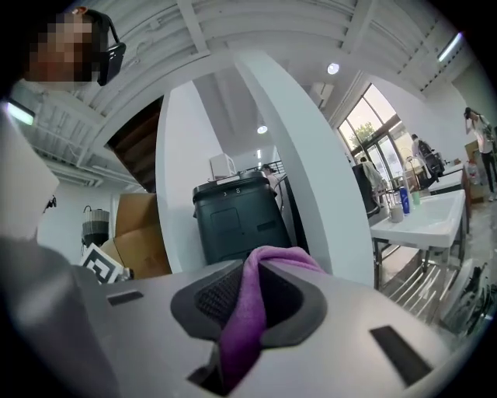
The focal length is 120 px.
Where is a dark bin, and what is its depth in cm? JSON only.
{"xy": [238, 218], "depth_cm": 66.3}
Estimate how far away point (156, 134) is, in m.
1.371
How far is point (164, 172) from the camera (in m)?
0.712
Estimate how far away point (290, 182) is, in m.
0.613
